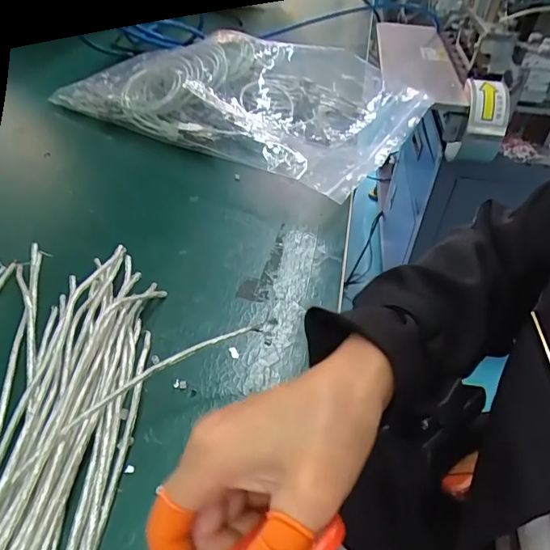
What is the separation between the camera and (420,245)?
1.122m

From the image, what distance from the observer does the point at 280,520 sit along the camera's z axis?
174 mm

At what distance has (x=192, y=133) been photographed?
1.966 feet

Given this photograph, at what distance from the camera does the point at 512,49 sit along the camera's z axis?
80.0 cm

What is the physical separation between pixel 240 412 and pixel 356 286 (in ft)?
4.570

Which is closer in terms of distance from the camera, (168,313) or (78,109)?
(168,313)

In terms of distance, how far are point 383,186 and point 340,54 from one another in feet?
3.867

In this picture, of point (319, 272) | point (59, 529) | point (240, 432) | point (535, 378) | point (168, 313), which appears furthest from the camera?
point (319, 272)

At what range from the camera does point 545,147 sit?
928 millimetres

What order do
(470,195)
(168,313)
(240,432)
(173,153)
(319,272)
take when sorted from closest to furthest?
(240,432) < (168,313) < (319,272) < (173,153) < (470,195)

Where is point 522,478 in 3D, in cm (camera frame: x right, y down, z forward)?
(11.6, 9.5, 21.6)

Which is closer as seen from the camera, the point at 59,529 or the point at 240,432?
the point at 240,432

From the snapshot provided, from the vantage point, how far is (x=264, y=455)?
19.1 cm

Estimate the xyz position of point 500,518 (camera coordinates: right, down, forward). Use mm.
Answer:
(110, 119, 225)

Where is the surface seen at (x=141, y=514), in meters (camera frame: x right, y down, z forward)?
(-0.079, 0.141, 0.272)

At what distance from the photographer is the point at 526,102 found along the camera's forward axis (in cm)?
85.6

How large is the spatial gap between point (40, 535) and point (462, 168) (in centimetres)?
86.2

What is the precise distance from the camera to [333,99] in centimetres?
72.0

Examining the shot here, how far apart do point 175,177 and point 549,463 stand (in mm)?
500

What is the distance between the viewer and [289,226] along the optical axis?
0.491 meters

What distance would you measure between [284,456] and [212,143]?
0.478 m

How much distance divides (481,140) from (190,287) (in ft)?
2.056
